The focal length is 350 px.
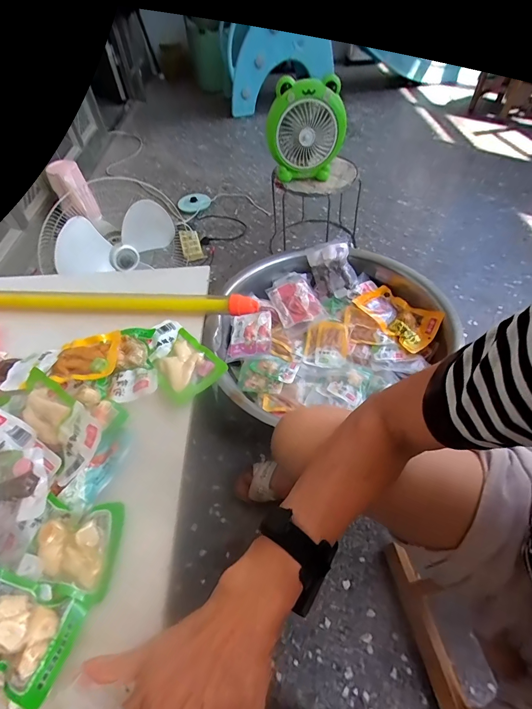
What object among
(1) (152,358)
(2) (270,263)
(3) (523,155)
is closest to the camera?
(1) (152,358)

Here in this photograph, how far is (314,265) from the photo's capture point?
1.080m

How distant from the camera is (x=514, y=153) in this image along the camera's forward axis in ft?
6.062

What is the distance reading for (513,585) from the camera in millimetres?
355

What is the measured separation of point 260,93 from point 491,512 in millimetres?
2770

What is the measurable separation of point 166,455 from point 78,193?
1480 mm

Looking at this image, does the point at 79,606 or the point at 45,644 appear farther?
the point at 79,606

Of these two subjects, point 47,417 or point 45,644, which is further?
point 47,417

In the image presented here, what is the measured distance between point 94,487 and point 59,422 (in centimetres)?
8.4

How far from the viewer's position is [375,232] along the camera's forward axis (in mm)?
1418

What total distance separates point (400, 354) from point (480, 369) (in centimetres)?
69.3

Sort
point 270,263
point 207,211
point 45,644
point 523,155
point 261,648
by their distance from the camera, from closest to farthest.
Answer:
point 261,648 → point 45,644 → point 270,263 → point 207,211 → point 523,155

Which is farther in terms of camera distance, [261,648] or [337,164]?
[337,164]

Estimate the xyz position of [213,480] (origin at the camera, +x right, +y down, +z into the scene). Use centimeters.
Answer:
(-13.0, 31.0, 85.1)

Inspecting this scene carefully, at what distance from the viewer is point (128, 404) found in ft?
1.355

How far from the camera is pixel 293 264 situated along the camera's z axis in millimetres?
1110

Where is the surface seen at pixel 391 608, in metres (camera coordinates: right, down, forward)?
(0.242, 0.490, 0.666)

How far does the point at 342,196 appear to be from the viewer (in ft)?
4.337

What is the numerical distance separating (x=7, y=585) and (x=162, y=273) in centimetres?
45.0

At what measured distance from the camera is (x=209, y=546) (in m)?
0.750

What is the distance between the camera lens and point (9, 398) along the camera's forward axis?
438 millimetres

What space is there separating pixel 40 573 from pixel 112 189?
5.866 feet

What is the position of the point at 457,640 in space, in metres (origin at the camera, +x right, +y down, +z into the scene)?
(0.358, 0.536, 0.646)
